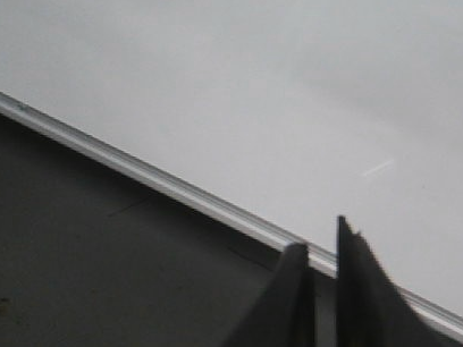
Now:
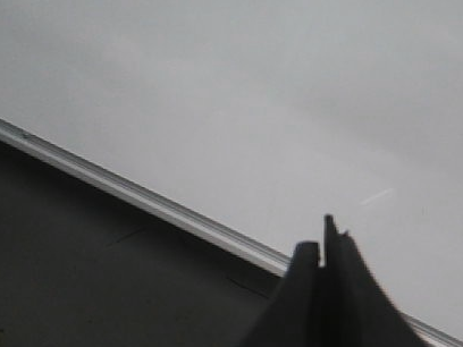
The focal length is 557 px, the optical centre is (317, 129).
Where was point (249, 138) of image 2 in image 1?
[248, 111]
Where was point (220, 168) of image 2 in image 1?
[219, 141]
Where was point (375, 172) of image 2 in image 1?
[376, 146]
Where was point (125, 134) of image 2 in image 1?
[122, 106]
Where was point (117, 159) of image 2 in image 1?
[115, 131]
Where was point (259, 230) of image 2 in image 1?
[259, 203]
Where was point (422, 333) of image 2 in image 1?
[423, 306]
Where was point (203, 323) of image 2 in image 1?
[206, 293]
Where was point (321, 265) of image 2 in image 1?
on the gripper
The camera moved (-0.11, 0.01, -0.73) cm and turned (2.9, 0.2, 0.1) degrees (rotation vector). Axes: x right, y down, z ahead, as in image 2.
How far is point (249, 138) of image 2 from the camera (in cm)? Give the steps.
In image 1: (248, 111)
Lens distortion: small
Without the rotation = (248, 111) rotated by (-2.9, -0.2, -0.1) degrees = (246, 139)
Parallax in x = 246 - 249 = -3 px, too small to triangulate
Depth by eye: about 38.5 cm
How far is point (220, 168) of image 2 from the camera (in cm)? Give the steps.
In image 1: (219, 141)
Lens distortion: small
Without the rotation = (219, 141) rotated by (-2.9, -0.2, -0.1) degrees = (217, 169)
Parallax in x = 217 - 220 = -3 px, too small to triangulate
Depth by eye: about 40.1 cm
